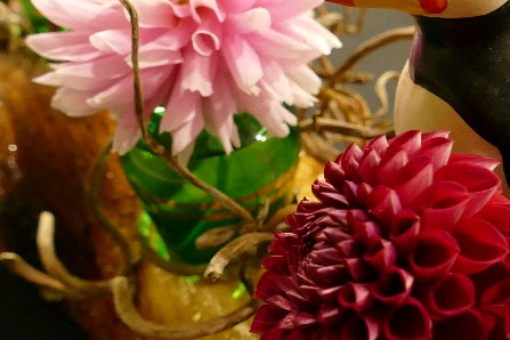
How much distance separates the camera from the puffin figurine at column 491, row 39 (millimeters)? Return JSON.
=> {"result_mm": 485}
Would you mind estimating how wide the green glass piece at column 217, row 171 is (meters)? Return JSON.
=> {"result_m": 0.080}
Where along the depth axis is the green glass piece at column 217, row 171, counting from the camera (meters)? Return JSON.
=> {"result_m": 0.571}
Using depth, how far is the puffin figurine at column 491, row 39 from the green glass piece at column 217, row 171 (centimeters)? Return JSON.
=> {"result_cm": 16.2}
